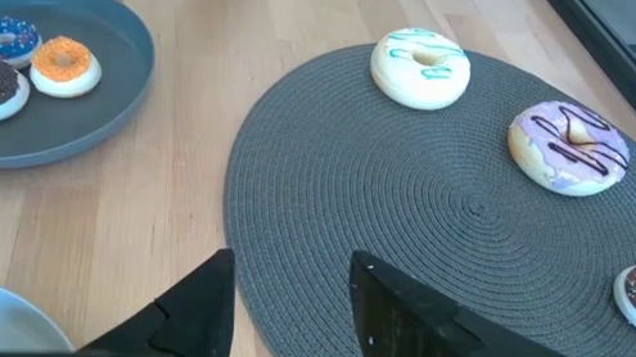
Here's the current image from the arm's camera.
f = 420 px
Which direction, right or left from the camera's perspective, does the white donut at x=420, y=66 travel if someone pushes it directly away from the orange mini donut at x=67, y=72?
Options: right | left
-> right
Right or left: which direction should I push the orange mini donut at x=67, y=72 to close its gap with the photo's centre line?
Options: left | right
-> right
